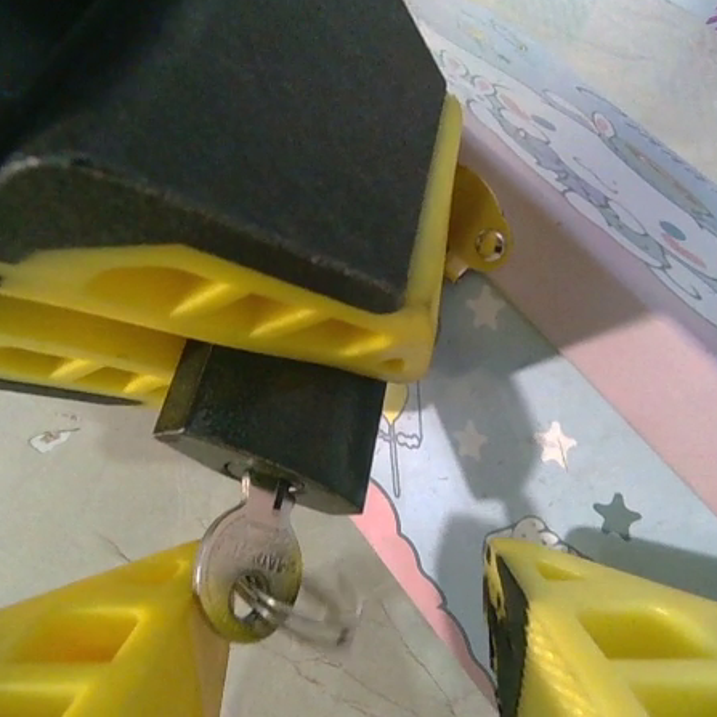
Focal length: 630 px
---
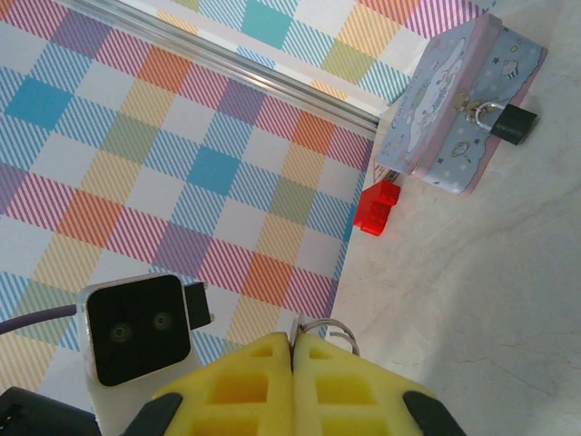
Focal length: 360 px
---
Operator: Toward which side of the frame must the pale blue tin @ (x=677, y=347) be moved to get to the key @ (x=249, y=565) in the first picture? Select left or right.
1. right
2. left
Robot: 2.
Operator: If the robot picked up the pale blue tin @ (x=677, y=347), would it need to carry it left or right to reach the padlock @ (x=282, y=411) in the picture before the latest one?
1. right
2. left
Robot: 2.
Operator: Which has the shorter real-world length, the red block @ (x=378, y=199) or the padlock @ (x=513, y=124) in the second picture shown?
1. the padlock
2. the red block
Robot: 1.
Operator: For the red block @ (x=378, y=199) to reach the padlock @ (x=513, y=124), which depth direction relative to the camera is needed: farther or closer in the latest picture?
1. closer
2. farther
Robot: 1.
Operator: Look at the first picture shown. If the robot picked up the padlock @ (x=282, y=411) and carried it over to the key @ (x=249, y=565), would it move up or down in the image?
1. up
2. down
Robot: 2.
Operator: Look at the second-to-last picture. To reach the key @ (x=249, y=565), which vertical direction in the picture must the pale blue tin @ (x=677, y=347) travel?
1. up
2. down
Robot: 2.
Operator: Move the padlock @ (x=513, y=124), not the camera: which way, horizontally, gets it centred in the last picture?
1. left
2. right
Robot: 1.
